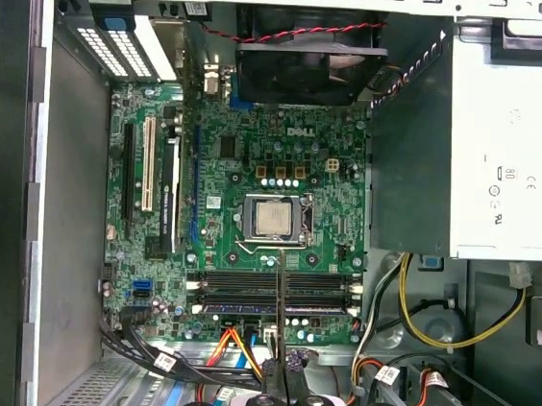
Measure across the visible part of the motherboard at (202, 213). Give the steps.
True size: about 24.5 cm
Opposite edges: (107, 208), (364, 224)
Apparent size = sqrt((364 - 107)^2 + (224 - 208)^2) = 257 px
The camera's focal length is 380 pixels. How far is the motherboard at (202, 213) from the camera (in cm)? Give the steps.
Depth = focal length * true size / apparent size = 380 * 24.5 / 257 = 36.2 cm
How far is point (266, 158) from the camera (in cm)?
36.4
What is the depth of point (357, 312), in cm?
35.2
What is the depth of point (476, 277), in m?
0.361
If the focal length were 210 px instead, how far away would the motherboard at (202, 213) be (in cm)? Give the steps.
Depth = focal length * true size / apparent size = 210 * 24.5 / 257 = 20.0 cm
